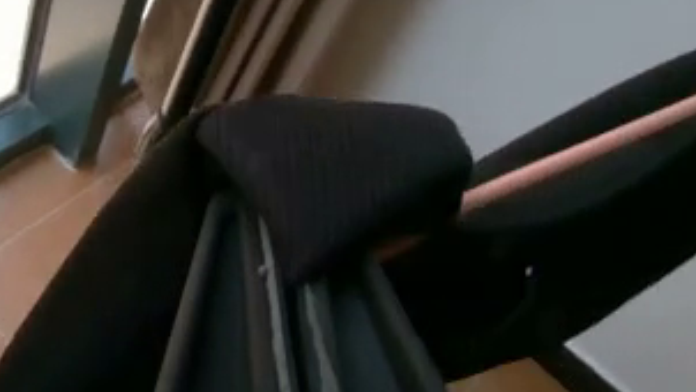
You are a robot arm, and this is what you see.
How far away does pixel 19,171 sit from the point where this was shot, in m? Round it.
1.40 m
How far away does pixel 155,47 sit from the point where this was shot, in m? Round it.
1.42 m
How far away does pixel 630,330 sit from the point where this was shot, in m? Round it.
1.50 m
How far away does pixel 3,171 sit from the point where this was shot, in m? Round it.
1.39 m
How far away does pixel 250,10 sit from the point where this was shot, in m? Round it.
1.31 m
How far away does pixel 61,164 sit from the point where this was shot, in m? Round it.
1.46 m
